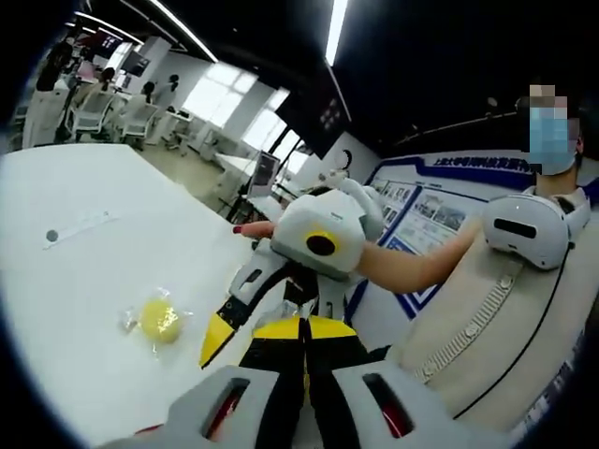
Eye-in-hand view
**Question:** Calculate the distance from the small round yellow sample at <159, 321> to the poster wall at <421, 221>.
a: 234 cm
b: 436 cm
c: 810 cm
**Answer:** a

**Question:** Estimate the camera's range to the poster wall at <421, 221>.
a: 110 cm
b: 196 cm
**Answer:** b

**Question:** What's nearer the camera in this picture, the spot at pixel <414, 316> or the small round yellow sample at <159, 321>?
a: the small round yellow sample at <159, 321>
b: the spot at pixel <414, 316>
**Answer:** a

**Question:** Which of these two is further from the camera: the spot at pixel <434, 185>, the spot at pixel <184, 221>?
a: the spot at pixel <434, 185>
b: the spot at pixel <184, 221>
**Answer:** a

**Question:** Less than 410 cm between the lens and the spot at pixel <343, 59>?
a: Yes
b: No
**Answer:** a

